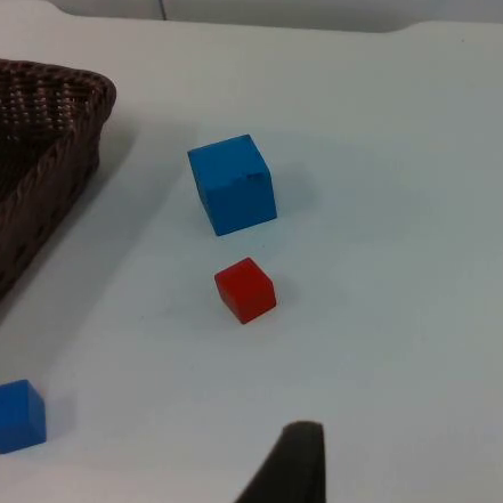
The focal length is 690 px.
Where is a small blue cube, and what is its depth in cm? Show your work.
Location: (16, 415)
Opposite edges: (18, 381), (18, 449)
Size in the image = 449 − 381 = 68 px
True size ≈ 4.1 cm
Depth = focal length × true size ÷ size in the image = 690 × 4.1 ÷ 68 = 41.6 cm
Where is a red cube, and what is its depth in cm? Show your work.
Location: (244, 289)
Opposite edges: (232, 265), (261, 315)
Size in the image = √((261 − 232)² + (315 − 265)²) = 58 px
True size ≈ 3.9 cm
Depth = focal length × true size ÷ size in the image = 690 × 3.9 ÷ 58 = 46.4 cm
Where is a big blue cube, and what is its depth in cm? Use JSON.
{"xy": [232, 185], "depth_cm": 49.8}
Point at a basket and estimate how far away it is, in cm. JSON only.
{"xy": [48, 159], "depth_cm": 47.8}
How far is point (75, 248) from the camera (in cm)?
52.8
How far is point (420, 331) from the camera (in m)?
0.470
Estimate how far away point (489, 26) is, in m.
0.717
